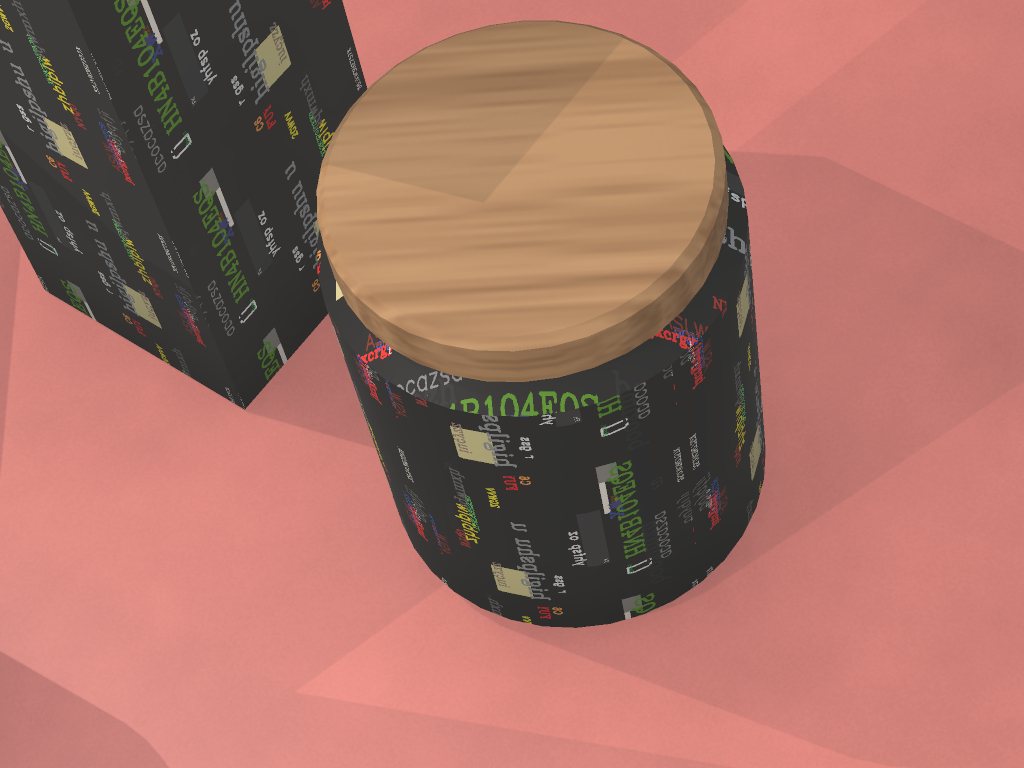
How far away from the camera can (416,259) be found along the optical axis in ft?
1.490

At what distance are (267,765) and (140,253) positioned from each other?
122 mm

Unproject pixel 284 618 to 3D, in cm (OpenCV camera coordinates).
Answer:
(-5.4, 5.5, 55.2)

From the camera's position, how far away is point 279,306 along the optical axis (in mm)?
574

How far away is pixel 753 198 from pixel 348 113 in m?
0.155

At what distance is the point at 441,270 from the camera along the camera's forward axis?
45.2cm

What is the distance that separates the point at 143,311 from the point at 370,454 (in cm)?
6.6

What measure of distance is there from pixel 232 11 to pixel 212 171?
0.040 meters

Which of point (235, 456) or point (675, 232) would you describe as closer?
point (675, 232)

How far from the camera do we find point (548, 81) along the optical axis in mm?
474

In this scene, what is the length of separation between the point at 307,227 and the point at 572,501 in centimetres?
12.1

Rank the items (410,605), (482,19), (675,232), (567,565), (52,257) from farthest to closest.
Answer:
(482,19), (52,257), (410,605), (567,565), (675,232)

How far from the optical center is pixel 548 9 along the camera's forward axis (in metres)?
0.642

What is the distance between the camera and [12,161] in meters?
0.549

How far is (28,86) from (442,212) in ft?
0.347

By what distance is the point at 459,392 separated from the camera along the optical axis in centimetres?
45.7

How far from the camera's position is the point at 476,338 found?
443 millimetres

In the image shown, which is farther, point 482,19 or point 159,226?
point 482,19

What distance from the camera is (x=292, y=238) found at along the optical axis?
565 mm

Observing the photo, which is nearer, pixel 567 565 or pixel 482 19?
pixel 567 565

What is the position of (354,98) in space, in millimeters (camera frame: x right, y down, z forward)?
(-38, -68, 559)

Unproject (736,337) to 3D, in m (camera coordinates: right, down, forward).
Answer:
(0.046, -0.010, 0.479)

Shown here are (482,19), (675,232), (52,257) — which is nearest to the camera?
(675,232)
